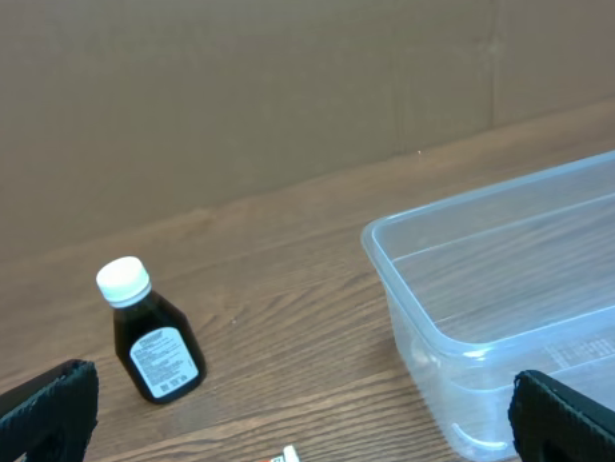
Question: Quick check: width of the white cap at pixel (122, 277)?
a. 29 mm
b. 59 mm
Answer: a

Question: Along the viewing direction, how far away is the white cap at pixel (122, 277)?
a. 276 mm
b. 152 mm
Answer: a

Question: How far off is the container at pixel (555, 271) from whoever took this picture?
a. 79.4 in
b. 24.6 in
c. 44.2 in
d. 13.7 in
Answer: d

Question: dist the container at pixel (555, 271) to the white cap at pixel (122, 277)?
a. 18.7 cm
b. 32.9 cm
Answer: b

